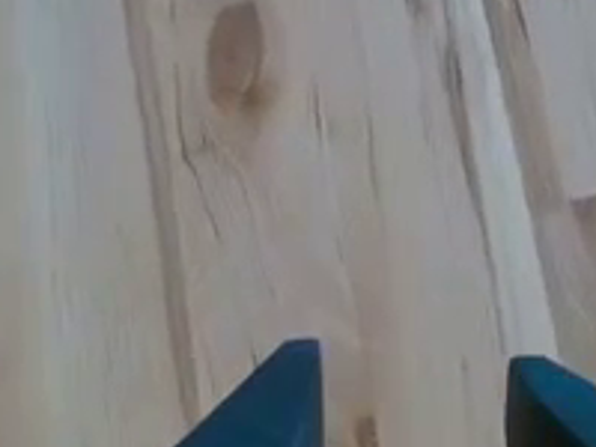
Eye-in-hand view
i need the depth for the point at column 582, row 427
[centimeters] 8.3 cm
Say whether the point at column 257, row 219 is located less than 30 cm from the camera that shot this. yes
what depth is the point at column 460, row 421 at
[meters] 0.214 m
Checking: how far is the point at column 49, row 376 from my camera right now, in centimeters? 25.8 cm
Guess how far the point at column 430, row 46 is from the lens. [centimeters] 23.4 cm
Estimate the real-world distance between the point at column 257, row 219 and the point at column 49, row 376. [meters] 0.071 m
